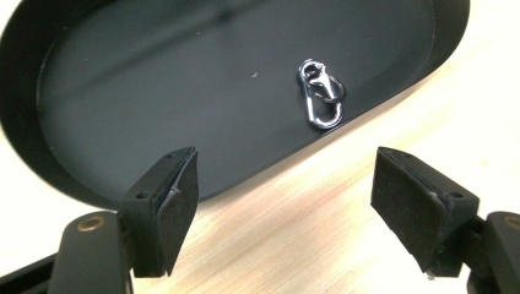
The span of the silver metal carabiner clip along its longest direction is 4.9 centimeters.
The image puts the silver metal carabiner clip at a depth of 18.4 centimeters.
